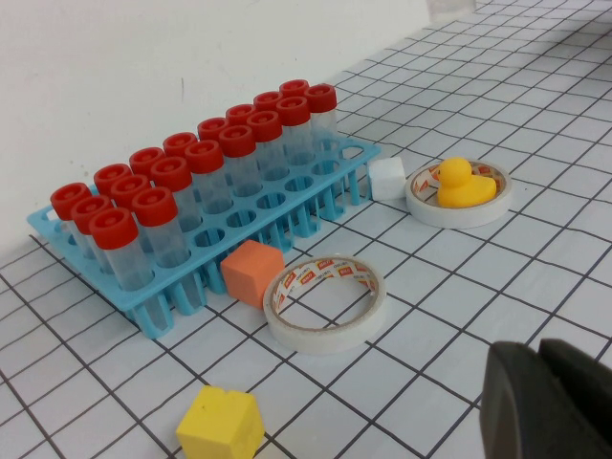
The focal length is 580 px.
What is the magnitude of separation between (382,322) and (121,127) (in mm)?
384

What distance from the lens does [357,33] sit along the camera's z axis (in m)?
0.872

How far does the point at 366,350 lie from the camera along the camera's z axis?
0.401 m

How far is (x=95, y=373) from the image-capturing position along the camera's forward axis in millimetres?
425

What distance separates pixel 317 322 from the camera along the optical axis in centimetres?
43.2

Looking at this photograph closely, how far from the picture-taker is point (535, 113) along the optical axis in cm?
65.5

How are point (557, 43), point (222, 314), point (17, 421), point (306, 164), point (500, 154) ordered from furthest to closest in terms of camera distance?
1. point (557, 43)
2. point (500, 154)
3. point (306, 164)
4. point (222, 314)
5. point (17, 421)

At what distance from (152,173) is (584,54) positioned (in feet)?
2.037

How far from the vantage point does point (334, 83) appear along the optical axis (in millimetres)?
833

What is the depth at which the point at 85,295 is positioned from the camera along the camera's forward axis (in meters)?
0.506

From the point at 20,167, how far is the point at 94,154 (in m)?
0.075

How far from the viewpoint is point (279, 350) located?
0.414m

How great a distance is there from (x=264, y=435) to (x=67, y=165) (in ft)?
1.275

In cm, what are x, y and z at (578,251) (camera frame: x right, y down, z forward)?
(20.8, 1.3, 45.3)

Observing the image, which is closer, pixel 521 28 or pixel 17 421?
pixel 17 421

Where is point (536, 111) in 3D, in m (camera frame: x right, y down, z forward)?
(0.257, -0.139, 0.659)

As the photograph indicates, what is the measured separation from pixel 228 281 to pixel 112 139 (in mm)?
268

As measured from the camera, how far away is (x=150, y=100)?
654mm

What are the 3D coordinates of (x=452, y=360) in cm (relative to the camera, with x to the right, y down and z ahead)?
(9.5, 8.2, 38.3)

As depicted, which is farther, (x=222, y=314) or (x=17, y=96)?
(x=17, y=96)

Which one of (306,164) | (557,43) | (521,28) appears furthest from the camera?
(521,28)

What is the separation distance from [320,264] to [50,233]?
0.774 feet

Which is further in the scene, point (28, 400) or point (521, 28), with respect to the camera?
point (521, 28)
